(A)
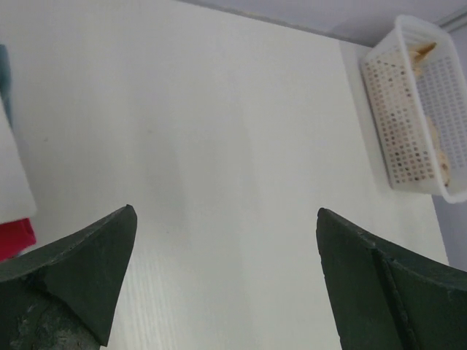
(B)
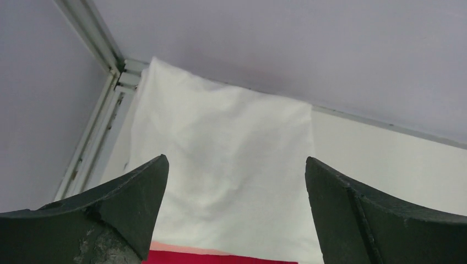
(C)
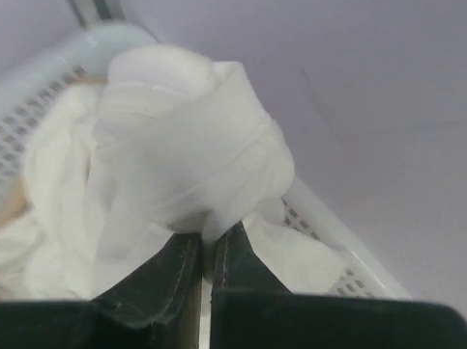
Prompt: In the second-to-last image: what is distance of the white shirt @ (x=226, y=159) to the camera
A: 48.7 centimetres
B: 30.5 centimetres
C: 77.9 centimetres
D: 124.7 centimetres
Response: B

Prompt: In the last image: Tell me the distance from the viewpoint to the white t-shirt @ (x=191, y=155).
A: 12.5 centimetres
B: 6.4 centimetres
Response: A

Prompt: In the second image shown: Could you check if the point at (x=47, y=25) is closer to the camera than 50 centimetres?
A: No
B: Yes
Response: B

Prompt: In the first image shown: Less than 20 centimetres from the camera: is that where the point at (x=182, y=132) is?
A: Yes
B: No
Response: B

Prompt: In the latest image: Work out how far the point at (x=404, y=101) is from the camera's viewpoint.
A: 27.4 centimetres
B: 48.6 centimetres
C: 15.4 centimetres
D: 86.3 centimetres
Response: C

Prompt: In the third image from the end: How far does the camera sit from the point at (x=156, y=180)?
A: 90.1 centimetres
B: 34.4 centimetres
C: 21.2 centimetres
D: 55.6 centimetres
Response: B

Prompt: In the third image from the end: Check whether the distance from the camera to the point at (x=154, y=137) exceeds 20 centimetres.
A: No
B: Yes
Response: B

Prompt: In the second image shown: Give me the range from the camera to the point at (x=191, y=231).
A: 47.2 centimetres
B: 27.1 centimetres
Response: B

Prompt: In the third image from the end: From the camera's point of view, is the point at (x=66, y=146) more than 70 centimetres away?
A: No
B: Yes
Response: A

